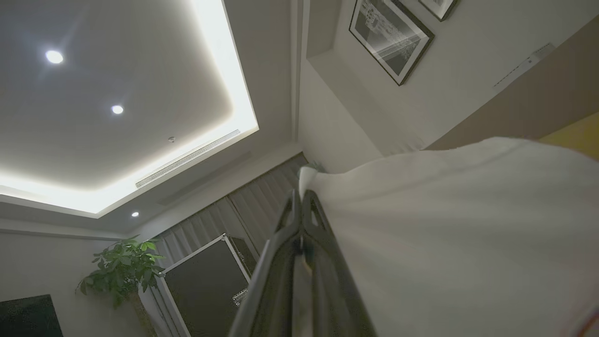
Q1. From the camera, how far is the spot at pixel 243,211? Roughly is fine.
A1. approx. 352 cm

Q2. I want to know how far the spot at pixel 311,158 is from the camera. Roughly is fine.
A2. approx. 358 cm

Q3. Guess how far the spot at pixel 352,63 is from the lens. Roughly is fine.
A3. approx. 196 cm

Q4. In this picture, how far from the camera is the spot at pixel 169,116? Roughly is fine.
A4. approx. 225 cm

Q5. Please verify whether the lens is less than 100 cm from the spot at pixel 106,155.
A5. no

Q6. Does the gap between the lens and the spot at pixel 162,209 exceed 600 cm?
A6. no

